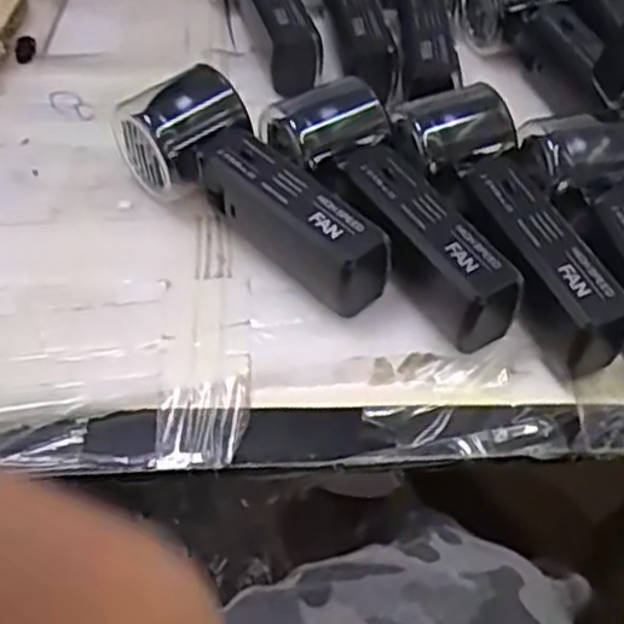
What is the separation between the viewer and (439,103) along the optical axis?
414mm

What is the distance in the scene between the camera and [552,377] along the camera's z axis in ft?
1.210

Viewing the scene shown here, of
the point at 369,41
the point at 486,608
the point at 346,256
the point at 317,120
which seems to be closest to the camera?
the point at 486,608

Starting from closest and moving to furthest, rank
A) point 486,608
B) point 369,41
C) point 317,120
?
point 486,608 → point 317,120 → point 369,41

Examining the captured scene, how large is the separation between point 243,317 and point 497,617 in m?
0.168

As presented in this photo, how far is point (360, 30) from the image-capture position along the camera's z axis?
47.2 centimetres

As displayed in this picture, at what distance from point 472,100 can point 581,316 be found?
138mm

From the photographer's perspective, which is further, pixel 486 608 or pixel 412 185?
pixel 412 185

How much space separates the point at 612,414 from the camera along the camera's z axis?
354 millimetres

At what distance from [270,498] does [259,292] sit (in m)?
0.509

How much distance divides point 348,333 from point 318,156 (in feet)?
0.310

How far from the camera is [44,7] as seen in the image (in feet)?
1.876

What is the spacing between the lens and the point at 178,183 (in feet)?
1.386

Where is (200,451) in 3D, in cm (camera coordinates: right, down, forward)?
(-4.6, 5.8, 34.2)

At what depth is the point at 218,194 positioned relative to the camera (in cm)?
40.5

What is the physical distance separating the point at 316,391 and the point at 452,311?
0.070m

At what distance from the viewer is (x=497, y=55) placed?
525mm

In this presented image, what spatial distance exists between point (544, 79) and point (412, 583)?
0.329m

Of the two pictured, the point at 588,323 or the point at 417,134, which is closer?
the point at 588,323

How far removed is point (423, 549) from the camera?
1.148 feet

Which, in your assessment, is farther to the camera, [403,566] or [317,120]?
[317,120]

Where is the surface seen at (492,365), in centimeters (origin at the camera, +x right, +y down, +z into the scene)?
(8.3, 2.4, 36.8)

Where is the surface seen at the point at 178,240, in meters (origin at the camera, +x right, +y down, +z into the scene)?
(-0.068, -0.037, 0.415)
